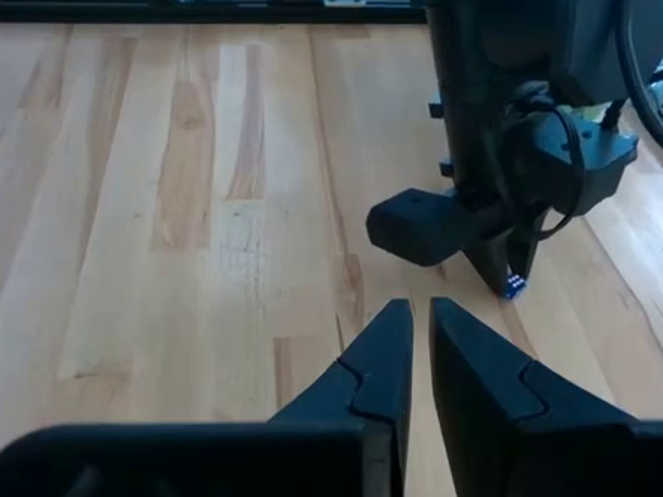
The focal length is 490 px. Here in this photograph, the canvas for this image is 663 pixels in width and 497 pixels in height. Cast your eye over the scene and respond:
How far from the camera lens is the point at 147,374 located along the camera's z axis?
0.32 m

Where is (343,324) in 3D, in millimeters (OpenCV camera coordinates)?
(9, 52, 340)

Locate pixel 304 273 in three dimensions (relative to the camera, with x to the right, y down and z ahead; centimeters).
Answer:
(-1.9, 1.8, 36.5)

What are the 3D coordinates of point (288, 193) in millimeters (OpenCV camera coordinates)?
(-35, -46, 415)

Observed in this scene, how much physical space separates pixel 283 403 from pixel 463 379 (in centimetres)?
24.6

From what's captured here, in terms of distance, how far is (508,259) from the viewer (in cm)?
35.3

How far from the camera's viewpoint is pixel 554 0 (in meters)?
0.20

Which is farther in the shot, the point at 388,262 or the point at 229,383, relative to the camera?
the point at 388,262

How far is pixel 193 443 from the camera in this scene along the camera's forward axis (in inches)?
1.44

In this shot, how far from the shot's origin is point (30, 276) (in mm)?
360

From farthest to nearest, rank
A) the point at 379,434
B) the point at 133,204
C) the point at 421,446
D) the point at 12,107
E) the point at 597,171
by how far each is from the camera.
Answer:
the point at 12,107
the point at 133,204
the point at 421,446
the point at 597,171
the point at 379,434

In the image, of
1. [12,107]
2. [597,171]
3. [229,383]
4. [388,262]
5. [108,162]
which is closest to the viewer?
[597,171]

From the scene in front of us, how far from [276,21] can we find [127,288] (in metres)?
0.38

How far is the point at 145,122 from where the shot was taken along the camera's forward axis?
46.7 cm

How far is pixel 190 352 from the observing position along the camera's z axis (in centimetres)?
32.6

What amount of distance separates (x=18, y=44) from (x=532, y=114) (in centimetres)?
53.0

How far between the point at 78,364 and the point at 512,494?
1.050 ft

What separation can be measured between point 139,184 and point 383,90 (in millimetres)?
257

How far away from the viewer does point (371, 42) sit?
22.36 inches

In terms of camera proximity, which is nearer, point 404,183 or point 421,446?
point 421,446

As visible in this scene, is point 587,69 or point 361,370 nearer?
point 361,370

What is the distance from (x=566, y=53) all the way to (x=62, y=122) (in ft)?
1.42

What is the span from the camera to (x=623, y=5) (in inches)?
7.60
